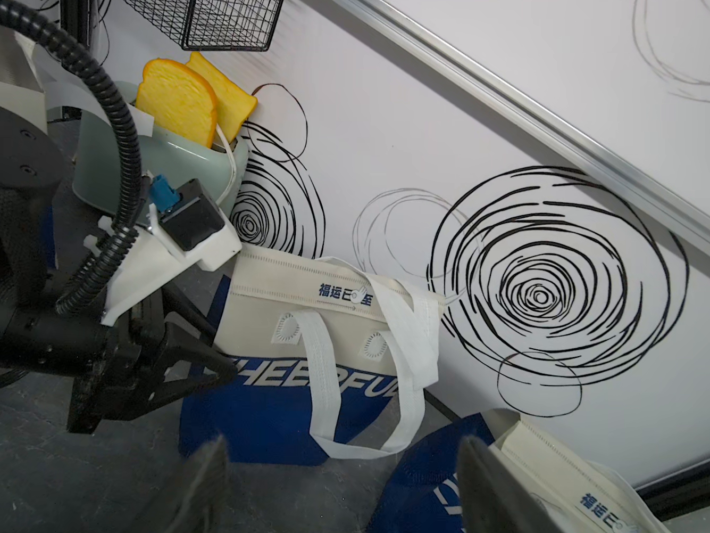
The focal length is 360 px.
Input: find the forward offset of the bag located at (326, 331) from the fingertips along the gripper's axis
Roughly is fine.
Output: 0.17 meters
Input: Estimate the straight-line distance from the gripper tips to the white handle strap located at (326, 396). Roughly is fine.
Output: 0.21 meters
Input: The bag located at (326, 331) sits on which side of the fingers, left or right?
Output: Left
